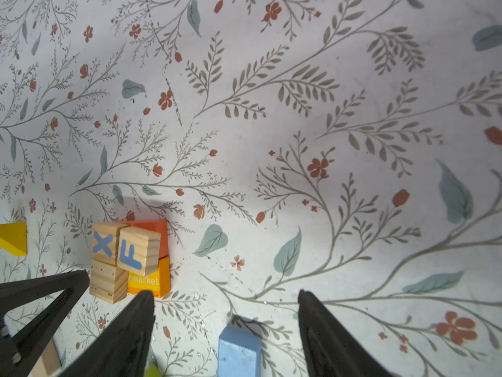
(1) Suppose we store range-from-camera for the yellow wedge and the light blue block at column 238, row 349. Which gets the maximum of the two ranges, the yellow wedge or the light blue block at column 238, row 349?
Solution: the yellow wedge
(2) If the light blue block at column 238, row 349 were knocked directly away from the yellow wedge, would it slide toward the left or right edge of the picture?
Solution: right
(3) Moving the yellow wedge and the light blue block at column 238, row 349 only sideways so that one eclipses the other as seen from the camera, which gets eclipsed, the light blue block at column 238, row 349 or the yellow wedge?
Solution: the yellow wedge
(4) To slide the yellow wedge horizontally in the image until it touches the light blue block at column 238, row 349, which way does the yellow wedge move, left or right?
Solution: right
